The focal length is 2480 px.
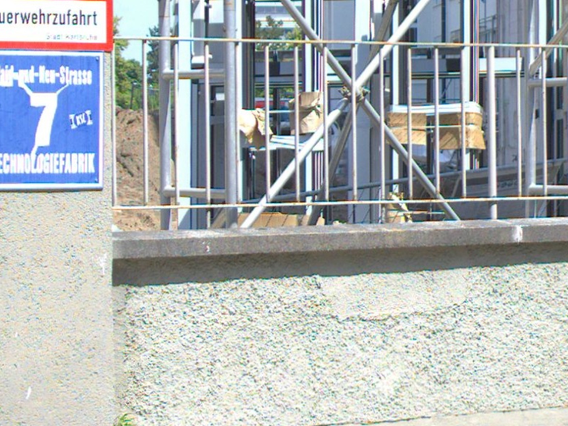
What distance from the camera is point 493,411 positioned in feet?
33.5

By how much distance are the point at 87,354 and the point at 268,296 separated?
864 mm

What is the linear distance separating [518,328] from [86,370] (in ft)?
6.86

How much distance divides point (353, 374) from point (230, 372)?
1.87 ft

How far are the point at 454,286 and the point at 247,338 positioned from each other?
0.99m

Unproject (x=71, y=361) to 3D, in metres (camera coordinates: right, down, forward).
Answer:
(-0.77, 0.54, 9.02)

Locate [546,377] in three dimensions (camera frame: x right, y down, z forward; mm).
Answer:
(1097, 685, 10351)

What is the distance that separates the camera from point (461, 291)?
10.1 meters

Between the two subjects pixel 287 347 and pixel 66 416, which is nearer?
pixel 66 416

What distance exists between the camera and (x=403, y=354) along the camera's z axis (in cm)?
1000

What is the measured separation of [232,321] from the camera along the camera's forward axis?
31.3 feet

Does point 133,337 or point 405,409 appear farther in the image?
point 405,409

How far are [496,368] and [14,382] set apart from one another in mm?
2218

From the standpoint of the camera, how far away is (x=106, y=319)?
9.14 m

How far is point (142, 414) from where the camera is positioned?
9.35 meters

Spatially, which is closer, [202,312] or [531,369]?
[202,312]

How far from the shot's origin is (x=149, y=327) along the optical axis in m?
9.38

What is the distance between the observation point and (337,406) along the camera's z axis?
982 centimetres

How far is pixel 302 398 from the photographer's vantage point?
9.74 meters

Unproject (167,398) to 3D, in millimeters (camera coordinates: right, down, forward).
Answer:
(-441, 699, 9411)

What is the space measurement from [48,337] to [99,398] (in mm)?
319
